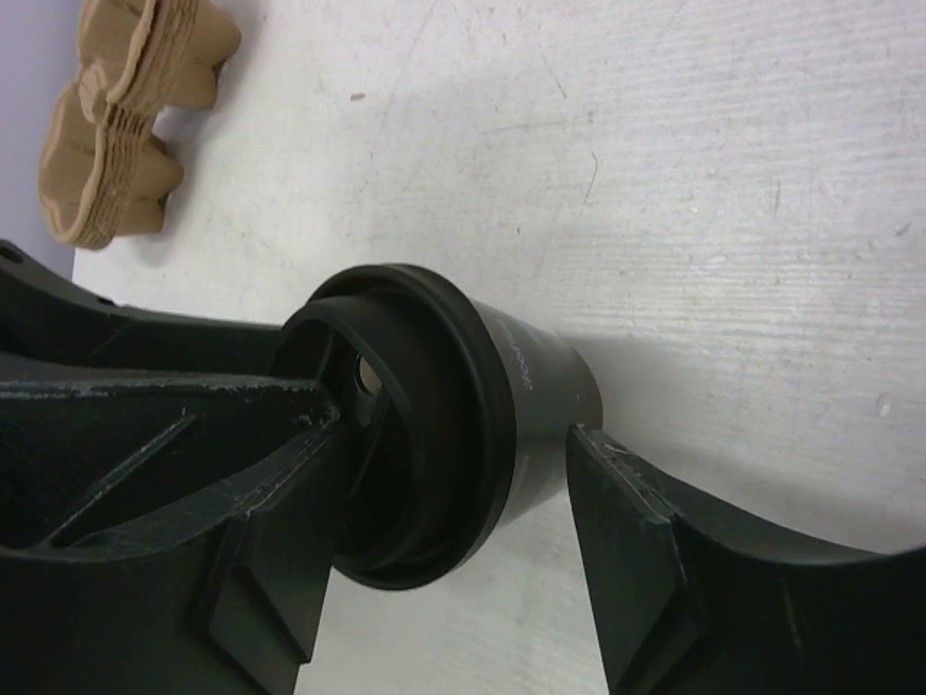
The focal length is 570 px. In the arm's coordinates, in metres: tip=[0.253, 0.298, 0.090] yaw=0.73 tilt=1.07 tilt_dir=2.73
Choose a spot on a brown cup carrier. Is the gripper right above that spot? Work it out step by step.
Brown cup carrier: pixel (152, 54)
Going straight down, the gripper lands at: (448, 417)
Offset right in the picture ≈ -0.259 m
Offset up in the picture ≈ 0.206 m
Picture right, in the arm's axes = (cos(yaw), sin(yaw)) = (cos(0.73), sin(0.73)) = (0.745, 0.667)
Picture up, in the arm's axes = (-sin(yaw), cos(yaw)) = (-0.667, 0.745)
Move = offset right * picture right + offset up * picture up = -0.259 * (0.745, 0.667) + 0.206 * (-0.667, 0.745) = (-0.330, -0.019) m
Target = tip + move = (0.253, 0.298) + (-0.330, -0.019) = (-0.077, 0.279) m
Length of the move = sqrt((-0.330)^2 + (-0.019)^2) = 0.331 m
Lined up (within 0.02 m)? 0.331 >= 0.02, so no
